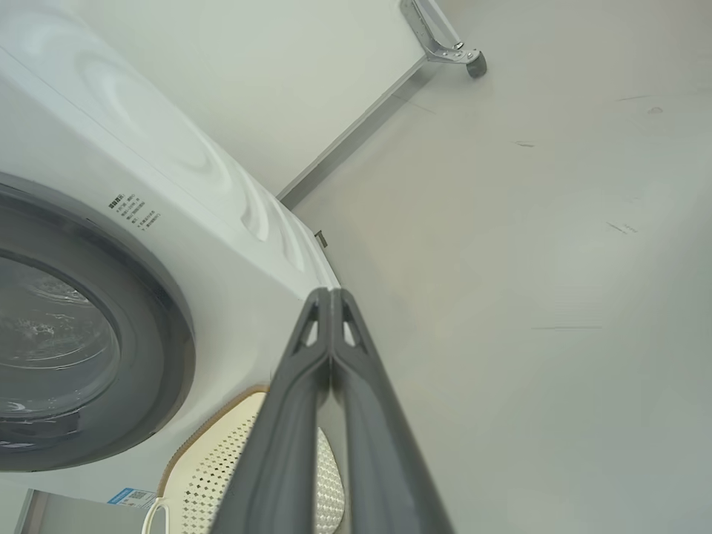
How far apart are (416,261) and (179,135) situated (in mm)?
462

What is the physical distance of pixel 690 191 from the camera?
1.634ft

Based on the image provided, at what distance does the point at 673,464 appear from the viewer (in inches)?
14.41

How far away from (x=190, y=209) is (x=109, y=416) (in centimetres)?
31.6

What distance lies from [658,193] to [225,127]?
86.2 centimetres

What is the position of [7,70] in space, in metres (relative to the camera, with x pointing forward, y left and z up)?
(0.266, 0.295, 0.168)

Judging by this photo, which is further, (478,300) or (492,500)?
(478,300)

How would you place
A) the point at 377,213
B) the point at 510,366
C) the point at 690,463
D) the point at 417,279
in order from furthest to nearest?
the point at 377,213 → the point at 417,279 → the point at 510,366 → the point at 690,463

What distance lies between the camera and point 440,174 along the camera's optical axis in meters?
0.799

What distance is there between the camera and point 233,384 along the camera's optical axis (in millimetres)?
551

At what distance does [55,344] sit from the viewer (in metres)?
0.430

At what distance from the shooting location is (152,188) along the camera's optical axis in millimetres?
355

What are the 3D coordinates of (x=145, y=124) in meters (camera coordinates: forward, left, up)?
(0.455, 0.280, 0.190)

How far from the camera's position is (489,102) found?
2.754 feet

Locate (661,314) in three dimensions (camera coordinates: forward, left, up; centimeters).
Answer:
(44.4, -34.6, -5.4)

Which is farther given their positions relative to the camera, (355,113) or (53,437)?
(355,113)

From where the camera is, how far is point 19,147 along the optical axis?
289 millimetres

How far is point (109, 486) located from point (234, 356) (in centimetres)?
35.4

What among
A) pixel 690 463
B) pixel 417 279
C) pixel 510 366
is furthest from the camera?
pixel 417 279

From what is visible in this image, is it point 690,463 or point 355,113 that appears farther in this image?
point 355,113

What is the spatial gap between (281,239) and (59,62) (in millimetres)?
371

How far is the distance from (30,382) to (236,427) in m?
0.303

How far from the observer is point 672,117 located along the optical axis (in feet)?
1.863
